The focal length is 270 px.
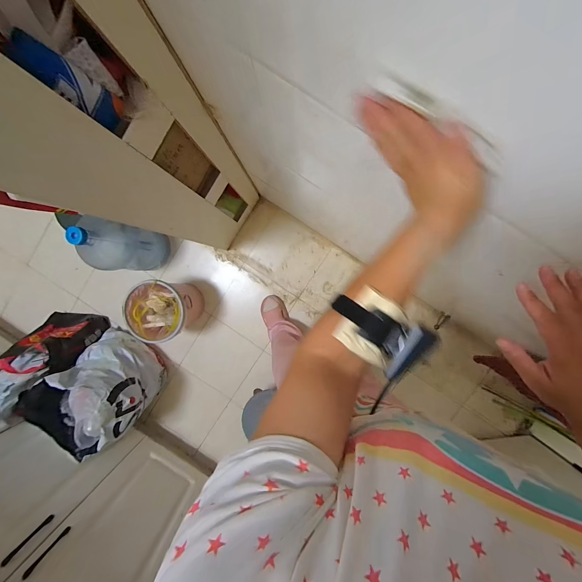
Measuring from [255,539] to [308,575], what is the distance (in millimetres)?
36

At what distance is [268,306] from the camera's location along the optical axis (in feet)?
3.997

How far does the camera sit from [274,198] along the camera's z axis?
1.201 m

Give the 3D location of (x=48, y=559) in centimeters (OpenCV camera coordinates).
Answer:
(-66.1, 73.2, 71.9)

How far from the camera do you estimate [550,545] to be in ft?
0.604

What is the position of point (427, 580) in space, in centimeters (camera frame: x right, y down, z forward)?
(8.1, 17.2, 16.0)

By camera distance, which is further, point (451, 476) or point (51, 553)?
point (51, 553)

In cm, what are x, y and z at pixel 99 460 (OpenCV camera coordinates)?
(-72.3, 63.4, 99.6)

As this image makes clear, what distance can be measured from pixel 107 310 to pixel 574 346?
5.080 ft

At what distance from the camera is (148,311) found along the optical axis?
3.545 feet

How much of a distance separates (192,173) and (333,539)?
0.745 m

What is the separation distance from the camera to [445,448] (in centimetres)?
24.2

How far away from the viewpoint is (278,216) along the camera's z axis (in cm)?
122.7

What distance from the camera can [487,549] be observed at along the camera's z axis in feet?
0.591

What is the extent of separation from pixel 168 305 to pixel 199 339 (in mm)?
310

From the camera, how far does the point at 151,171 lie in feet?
2.572

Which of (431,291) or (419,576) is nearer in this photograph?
(419,576)

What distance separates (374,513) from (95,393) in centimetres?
102.7

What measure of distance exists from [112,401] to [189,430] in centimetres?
57.9

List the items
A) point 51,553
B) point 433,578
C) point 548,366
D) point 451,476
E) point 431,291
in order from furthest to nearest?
1. point 431,291
2. point 51,553
3. point 548,366
4. point 451,476
5. point 433,578

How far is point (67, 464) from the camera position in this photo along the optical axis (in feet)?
2.950

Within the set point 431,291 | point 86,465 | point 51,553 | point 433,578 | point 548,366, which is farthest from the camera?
point 431,291
